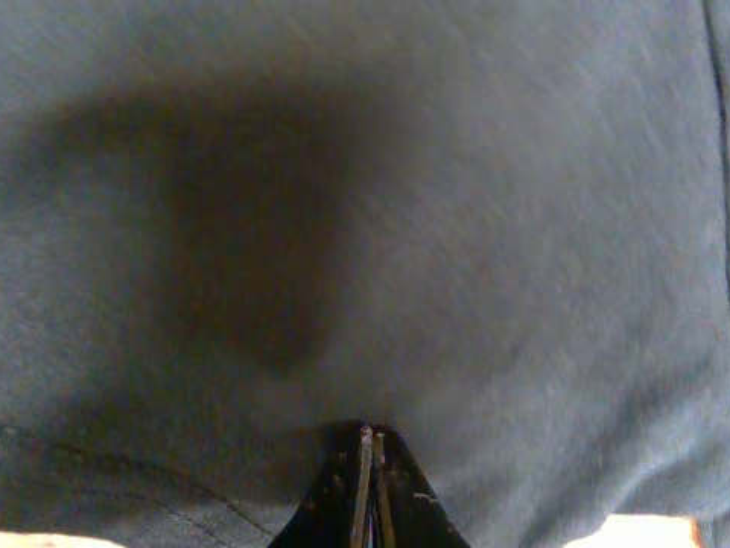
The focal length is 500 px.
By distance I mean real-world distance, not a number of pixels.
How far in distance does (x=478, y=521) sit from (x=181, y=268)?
83mm

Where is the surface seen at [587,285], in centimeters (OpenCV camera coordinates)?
(4.8, 0.2, 10.4)

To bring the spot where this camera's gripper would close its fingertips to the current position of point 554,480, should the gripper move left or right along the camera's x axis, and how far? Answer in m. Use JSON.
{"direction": "right", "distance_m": 0.042}

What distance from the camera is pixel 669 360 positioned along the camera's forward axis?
10.7cm

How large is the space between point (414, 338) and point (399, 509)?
0.04 metres

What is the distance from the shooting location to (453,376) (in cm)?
10.2

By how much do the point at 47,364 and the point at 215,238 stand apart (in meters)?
0.04

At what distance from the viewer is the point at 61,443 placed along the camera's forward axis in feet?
0.30

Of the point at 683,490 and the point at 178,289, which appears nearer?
the point at 178,289

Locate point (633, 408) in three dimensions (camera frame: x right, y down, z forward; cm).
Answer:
(5.9, 3.0, 10.7)

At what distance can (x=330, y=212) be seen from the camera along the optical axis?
0.09m

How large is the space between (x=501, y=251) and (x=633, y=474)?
0.196 feet

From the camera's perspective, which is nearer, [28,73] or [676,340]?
[28,73]

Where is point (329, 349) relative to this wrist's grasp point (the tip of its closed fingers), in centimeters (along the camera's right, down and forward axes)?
(-0.8, -1.9, 0.1)

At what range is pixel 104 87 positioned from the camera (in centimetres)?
8.2

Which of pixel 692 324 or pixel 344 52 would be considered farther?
pixel 692 324

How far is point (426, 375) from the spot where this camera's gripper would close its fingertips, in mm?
19

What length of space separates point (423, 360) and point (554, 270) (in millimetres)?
33

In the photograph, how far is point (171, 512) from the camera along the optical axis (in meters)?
0.10

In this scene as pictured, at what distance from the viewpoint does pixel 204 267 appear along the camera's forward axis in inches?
3.51

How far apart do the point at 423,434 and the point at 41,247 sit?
80 millimetres

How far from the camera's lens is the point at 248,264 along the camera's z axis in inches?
3.55

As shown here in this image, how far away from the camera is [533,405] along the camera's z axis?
106 millimetres

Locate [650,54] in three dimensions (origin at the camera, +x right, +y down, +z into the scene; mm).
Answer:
(55, -42, 93)

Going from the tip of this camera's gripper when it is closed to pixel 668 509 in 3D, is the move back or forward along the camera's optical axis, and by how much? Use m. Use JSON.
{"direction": "forward", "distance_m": 0.019}
